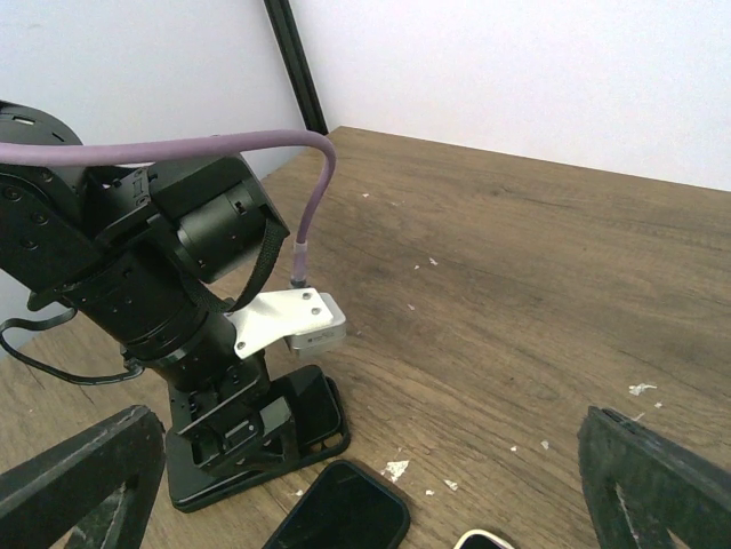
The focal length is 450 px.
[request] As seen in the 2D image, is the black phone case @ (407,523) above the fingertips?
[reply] No.
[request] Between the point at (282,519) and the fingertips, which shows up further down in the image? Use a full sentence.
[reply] In the image, the point at (282,519) appears further down.
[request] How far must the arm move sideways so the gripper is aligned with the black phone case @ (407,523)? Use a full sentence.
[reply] The lateral offset of the black phone case from the gripper fingertips is 1.1 inches right.
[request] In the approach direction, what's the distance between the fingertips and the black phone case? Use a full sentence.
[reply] The forward offset of the black phone case from the gripper's fingertips along the approach axis is 5.2 inches.
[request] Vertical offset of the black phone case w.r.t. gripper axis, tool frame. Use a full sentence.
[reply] Viewed through the wrist-mounted camera, the black phone case is displaced vertically from the gripper's boresight by 8.3 inches down.
